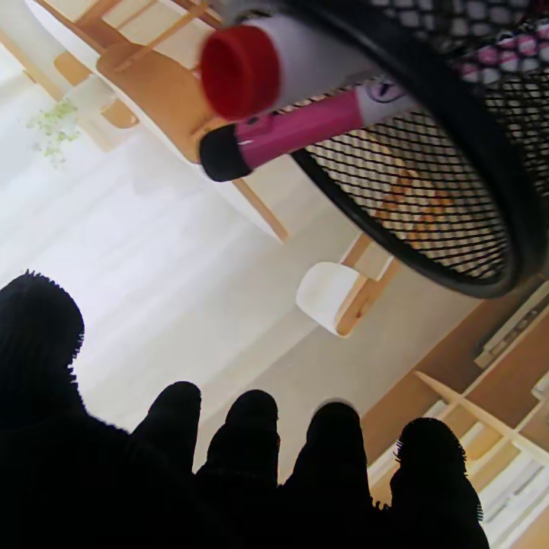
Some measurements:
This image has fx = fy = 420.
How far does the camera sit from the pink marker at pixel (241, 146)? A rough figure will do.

roughly 5 in

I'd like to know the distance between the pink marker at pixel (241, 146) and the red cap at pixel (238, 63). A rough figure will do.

roughly 2 in

